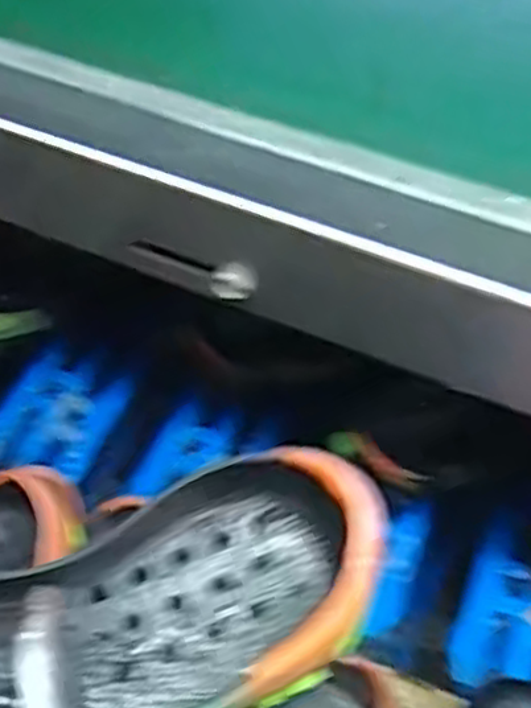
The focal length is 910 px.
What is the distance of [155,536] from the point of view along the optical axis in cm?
34.1

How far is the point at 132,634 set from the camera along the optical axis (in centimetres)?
32.9

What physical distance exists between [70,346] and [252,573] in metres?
0.510

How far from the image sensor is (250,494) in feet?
1.126

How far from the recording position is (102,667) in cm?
32.3

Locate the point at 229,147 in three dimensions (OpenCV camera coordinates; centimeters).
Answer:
(-1.7, -9.3, 40.4)

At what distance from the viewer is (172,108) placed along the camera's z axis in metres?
0.420

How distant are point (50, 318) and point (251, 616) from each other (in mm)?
514

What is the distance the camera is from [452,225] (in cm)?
39.3

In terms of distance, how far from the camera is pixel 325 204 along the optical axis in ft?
1.298

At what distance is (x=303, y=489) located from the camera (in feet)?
1.124

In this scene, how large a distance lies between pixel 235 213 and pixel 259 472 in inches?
4.80

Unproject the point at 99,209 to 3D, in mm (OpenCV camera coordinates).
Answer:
(-82, -71, 439)

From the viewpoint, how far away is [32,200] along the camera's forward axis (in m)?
0.462

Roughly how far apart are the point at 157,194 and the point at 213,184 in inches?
1.29

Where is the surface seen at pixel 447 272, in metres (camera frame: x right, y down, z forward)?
(0.073, -0.034, 0.376)

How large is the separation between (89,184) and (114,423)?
40.7 centimetres

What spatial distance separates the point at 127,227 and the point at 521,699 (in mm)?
356
